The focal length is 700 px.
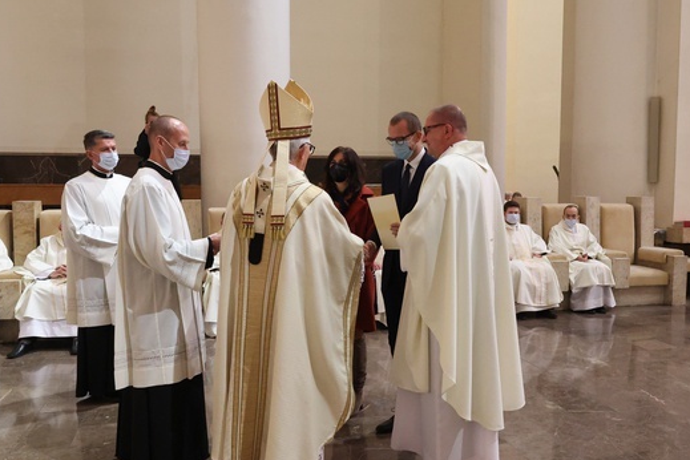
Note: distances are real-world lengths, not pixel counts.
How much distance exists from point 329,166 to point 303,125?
105 cm

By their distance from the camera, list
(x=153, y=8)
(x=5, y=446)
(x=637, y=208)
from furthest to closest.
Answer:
(x=153, y=8), (x=637, y=208), (x=5, y=446)

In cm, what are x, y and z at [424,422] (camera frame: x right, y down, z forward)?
(37, 88, 318)

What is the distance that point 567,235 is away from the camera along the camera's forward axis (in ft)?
26.4

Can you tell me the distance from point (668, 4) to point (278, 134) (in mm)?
8688

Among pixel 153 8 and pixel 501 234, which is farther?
pixel 153 8

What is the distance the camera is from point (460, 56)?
1118 cm

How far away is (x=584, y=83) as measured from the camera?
10131mm

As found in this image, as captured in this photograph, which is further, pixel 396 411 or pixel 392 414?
pixel 392 414

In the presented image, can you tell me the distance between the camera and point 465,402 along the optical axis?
9.75ft

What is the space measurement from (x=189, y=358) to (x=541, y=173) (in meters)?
11.2

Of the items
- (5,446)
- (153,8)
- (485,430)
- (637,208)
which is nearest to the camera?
(485,430)

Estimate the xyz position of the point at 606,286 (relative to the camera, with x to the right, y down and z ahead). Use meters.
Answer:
(2.89, 0.62, 7.59)

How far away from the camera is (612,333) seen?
654 cm

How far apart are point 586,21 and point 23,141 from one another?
27.2 feet

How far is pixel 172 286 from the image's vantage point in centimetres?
332

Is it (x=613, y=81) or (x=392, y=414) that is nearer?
(x=392, y=414)

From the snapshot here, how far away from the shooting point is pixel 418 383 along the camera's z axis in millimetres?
3101

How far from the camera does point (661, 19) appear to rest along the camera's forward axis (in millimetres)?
9746

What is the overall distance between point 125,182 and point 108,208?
0.79 feet

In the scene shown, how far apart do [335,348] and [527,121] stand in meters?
11.7

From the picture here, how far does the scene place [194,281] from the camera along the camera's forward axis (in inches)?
127

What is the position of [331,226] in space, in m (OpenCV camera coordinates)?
(-0.05, -0.01, 2.94)
